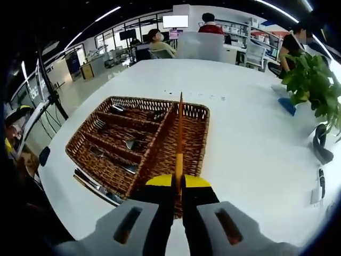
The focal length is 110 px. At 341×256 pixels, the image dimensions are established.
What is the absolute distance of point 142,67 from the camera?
0.77 metres

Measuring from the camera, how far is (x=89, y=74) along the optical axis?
337.6 centimetres

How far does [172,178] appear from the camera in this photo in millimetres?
96

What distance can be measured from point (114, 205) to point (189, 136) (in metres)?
0.24

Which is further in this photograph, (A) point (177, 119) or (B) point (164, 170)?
(A) point (177, 119)

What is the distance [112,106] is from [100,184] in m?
0.25

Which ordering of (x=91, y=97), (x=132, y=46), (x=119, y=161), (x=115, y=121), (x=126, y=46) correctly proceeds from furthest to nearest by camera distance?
1. (x=126, y=46)
2. (x=132, y=46)
3. (x=91, y=97)
4. (x=115, y=121)
5. (x=119, y=161)

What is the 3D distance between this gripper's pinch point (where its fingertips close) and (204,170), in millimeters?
106

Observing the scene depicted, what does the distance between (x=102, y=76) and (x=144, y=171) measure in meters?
4.71

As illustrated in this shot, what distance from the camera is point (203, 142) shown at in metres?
0.20

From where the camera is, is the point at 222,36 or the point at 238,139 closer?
the point at 238,139

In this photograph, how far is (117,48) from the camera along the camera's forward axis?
4016 mm

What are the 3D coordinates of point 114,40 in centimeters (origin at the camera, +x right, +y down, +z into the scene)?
(-311.0, -419.9, 375.2)

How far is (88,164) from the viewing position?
21.6 cm

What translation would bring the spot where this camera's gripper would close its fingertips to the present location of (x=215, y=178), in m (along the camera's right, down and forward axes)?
(0.066, 0.052, 0.073)

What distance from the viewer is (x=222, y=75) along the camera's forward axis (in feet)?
1.83

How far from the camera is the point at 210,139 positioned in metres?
0.27

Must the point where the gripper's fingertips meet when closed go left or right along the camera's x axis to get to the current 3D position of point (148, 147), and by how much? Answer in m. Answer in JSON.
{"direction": "left", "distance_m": 0.063}

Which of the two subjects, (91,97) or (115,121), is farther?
(91,97)

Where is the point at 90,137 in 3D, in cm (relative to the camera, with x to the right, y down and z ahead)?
(-24.0, 3.5, 24.3)

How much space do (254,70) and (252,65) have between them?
6.617 feet

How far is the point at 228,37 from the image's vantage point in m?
3.23

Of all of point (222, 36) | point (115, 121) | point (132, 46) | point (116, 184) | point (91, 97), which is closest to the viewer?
point (116, 184)

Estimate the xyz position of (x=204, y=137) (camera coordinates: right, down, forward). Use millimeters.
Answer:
(53, 24, 212)

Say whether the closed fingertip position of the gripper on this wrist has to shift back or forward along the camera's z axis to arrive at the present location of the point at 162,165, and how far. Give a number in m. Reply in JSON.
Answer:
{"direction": "forward", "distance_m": 0.094}

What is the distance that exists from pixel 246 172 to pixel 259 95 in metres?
0.40

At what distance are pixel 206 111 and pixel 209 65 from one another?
607 mm
